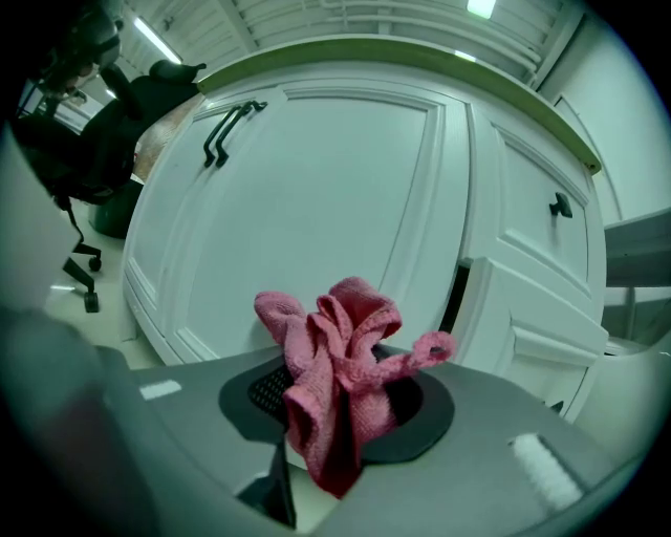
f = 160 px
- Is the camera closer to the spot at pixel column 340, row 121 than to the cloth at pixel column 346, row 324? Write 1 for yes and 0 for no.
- 0
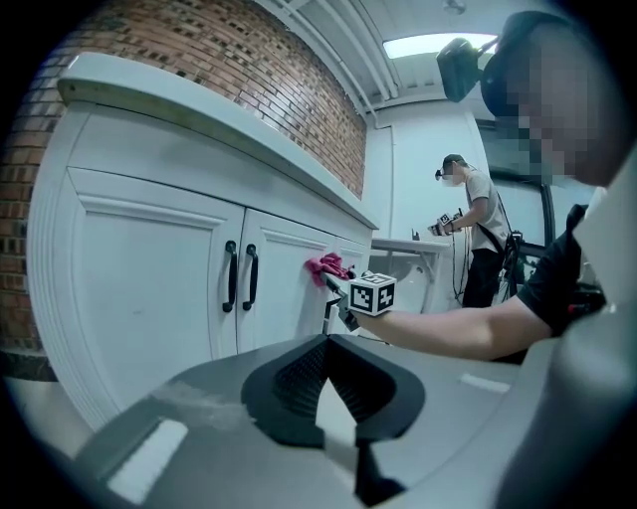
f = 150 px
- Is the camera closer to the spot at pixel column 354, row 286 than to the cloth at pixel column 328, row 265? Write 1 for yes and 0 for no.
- 1
